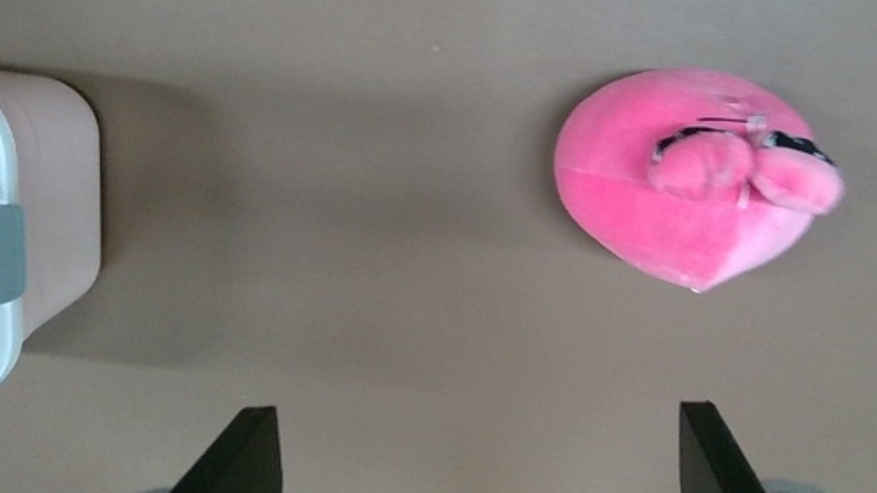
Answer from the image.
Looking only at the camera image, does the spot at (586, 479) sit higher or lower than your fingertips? lower
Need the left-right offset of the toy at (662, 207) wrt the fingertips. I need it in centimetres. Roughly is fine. 10 to the right
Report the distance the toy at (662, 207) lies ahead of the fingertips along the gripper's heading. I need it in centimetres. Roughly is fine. 27
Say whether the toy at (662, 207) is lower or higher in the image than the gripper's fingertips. higher
